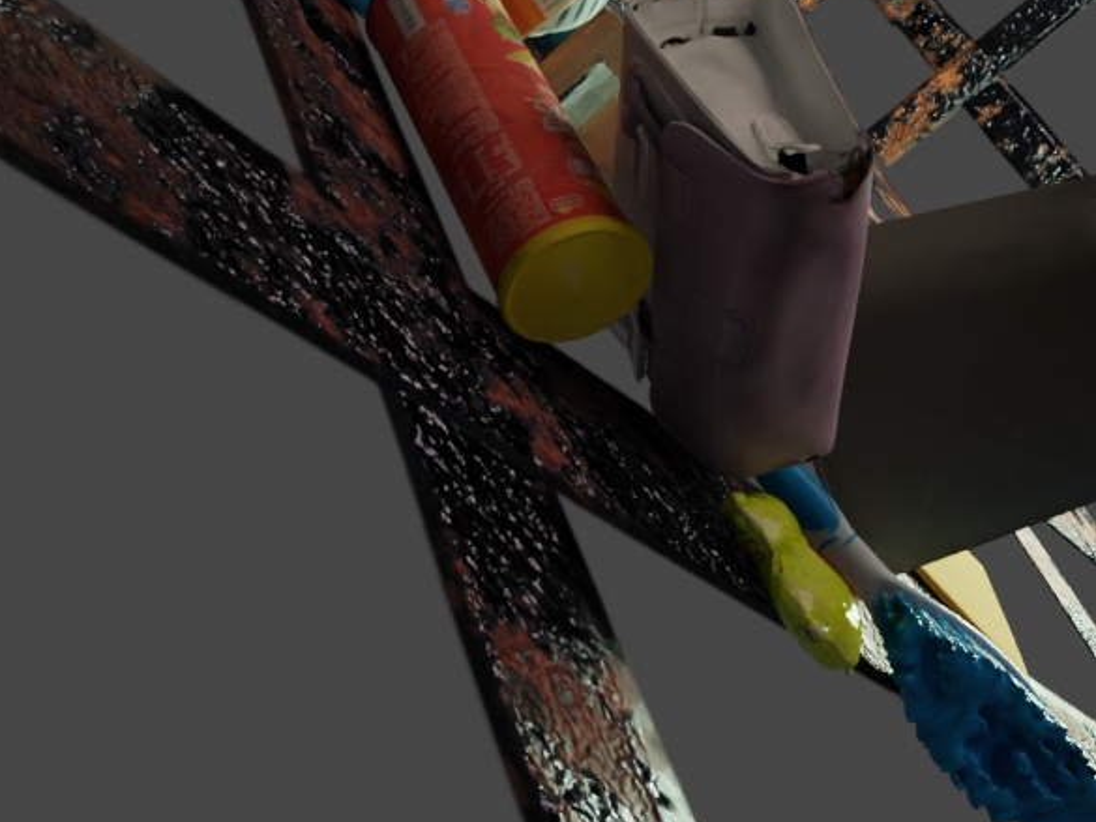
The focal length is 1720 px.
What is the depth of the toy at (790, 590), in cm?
80.7
